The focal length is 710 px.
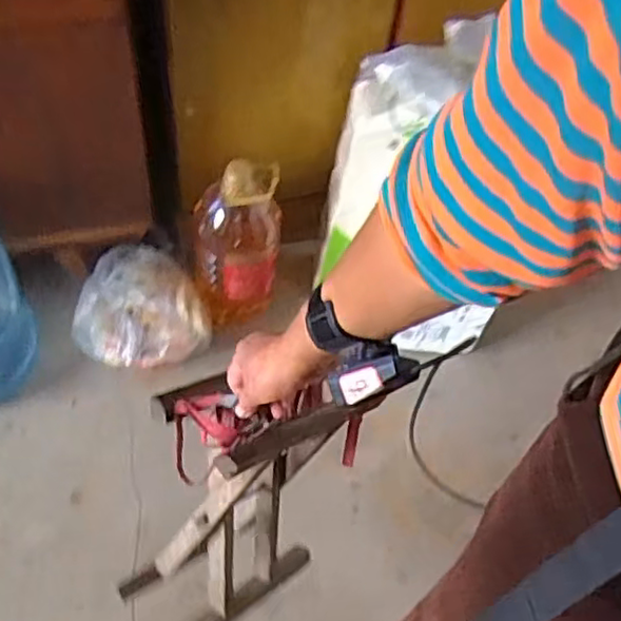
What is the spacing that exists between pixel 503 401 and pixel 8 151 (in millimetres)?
1004

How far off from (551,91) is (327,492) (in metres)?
1.000

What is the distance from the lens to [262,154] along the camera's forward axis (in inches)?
53.25

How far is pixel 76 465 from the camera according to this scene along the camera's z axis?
1.213 meters

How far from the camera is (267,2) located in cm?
111.3

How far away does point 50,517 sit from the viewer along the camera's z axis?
45.11 inches

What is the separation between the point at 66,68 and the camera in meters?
1.122

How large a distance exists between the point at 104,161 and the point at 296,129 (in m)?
0.376

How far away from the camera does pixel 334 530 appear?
1.192m

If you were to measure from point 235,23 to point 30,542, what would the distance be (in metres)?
0.884

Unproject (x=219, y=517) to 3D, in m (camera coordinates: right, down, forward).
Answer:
(-0.111, 0.251, 0.828)

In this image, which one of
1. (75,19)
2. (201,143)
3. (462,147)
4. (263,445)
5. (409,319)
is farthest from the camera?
(201,143)

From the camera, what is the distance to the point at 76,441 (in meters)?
1.243

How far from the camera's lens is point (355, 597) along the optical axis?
115.4 centimetres

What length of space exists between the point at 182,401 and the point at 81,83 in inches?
26.50

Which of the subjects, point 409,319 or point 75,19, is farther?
point 75,19

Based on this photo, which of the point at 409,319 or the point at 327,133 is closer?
the point at 409,319

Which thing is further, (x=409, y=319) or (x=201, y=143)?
(x=201, y=143)

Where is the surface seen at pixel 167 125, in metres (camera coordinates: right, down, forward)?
(-0.250, -0.309, 1.241)

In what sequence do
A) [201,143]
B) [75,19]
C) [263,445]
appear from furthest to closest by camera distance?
1. [201,143]
2. [75,19]
3. [263,445]

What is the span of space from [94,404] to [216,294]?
1.033ft

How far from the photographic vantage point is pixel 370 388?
0.542 m

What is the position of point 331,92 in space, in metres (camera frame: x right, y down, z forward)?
(0.031, -0.368, 1.274)
